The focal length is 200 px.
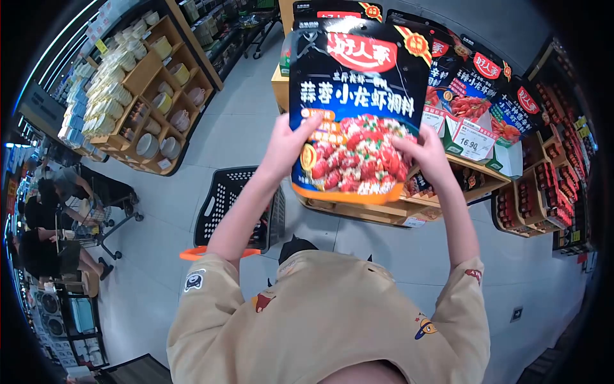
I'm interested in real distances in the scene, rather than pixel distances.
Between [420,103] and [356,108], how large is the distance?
0.310 ft

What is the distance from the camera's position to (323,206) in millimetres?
1388

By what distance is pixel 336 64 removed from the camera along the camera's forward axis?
19.6 cm

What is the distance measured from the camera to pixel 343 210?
1357mm

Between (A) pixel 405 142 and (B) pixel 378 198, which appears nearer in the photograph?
(A) pixel 405 142

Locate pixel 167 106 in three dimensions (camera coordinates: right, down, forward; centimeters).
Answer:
(-126.4, -86.6, 133.9)

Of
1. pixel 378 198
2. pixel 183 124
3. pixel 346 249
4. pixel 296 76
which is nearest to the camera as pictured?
pixel 296 76

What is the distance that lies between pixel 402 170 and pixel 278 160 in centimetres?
17.9

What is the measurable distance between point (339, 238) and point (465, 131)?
1179mm

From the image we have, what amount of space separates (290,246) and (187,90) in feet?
6.76

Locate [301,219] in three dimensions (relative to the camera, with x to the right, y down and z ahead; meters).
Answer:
(-0.019, 0.153, 1.494)

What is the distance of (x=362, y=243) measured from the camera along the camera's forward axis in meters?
1.44

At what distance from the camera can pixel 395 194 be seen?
0.28 metres

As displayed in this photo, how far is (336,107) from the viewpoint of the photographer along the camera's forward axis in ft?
0.73

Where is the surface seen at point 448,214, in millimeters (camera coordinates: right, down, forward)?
(235, 24, 257)

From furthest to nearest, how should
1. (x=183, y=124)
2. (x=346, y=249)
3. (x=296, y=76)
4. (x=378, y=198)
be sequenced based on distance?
(x=183, y=124) → (x=346, y=249) → (x=378, y=198) → (x=296, y=76)

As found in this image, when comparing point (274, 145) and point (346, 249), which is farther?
point (346, 249)

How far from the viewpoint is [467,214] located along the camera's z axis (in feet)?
0.77

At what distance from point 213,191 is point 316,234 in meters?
0.79

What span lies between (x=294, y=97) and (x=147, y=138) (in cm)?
185.0

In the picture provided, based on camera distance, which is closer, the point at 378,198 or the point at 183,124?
the point at 378,198

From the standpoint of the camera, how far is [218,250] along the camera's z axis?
31.8 cm

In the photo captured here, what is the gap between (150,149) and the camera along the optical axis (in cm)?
132.6
